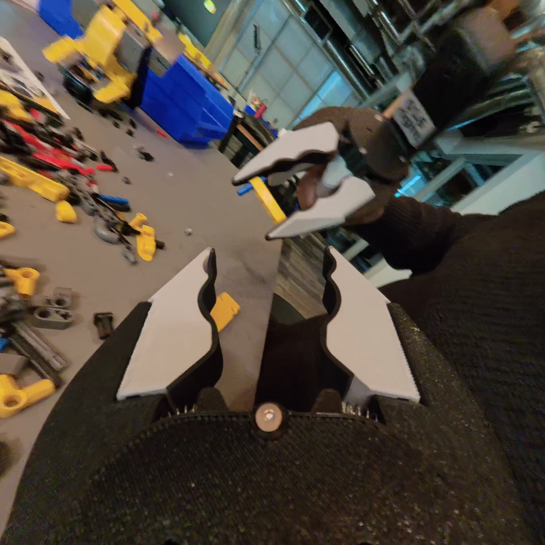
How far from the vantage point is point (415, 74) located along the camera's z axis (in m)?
2.999

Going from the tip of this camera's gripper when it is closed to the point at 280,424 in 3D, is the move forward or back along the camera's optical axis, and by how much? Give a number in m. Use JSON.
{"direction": "back", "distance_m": 0.101}

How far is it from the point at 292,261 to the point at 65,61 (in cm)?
250.0

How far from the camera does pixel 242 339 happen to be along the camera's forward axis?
21.2cm

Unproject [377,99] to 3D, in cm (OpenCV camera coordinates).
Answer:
(189.5, -311.5, 410.9)

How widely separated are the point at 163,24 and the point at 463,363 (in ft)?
21.130

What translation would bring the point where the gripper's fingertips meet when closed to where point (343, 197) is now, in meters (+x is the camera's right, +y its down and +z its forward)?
(0.058, -0.047, 0.034)

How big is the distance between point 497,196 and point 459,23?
10.791ft

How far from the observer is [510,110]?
106.91 inches

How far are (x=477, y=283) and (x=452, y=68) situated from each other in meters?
0.148

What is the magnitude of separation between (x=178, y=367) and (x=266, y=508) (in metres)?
0.040

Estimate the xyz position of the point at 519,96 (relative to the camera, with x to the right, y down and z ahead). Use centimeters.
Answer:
(243.4, -173.2, 225.5)

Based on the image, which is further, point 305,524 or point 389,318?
point 389,318

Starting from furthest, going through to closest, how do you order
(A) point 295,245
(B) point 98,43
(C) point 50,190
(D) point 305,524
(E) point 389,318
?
(A) point 295,245
(B) point 98,43
(C) point 50,190
(E) point 389,318
(D) point 305,524

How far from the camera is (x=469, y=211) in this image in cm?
252.6

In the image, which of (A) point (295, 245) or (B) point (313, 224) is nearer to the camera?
(B) point (313, 224)

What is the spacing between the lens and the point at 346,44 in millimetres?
4402

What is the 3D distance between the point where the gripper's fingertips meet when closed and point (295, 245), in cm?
318.4

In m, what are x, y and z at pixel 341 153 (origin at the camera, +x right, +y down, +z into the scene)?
(0.064, -0.110, 0.211)

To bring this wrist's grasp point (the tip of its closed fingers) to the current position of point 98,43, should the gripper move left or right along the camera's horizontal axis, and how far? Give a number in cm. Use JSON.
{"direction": "left", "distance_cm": 20.1}

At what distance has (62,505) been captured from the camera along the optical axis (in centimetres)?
4.3

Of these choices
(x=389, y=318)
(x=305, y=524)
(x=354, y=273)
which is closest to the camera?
(x=305, y=524)

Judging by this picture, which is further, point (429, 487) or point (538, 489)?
point (538, 489)

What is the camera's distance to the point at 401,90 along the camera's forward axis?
3.335m

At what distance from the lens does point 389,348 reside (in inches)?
2.86

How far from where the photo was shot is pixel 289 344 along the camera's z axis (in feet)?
0.786

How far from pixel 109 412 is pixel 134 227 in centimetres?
18.6
